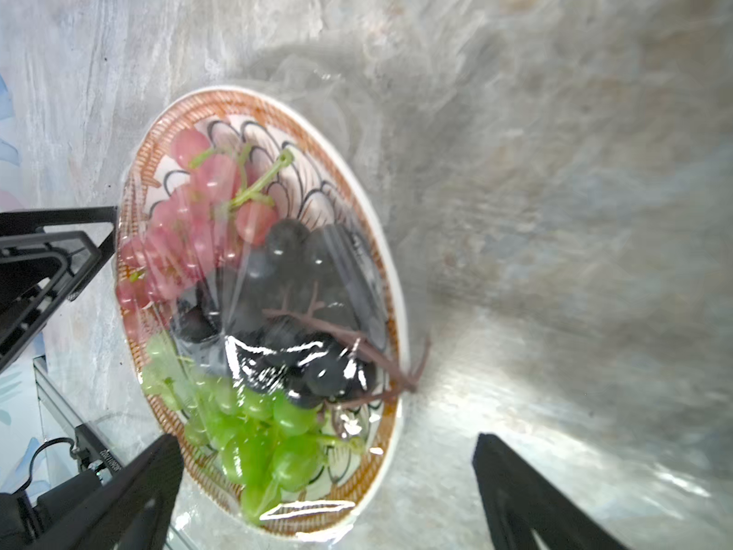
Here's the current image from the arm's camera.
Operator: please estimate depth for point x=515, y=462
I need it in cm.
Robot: About 8.2 centimetres.
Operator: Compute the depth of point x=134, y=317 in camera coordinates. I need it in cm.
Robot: About 17.7 centimetres.
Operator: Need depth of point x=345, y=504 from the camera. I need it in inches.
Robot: About 4.9 inches.
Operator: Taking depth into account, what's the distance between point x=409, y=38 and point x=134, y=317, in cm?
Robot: About 20.4 centimetres.
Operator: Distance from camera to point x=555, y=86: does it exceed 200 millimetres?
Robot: No.
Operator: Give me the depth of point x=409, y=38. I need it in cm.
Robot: About 12.8 centimetres.
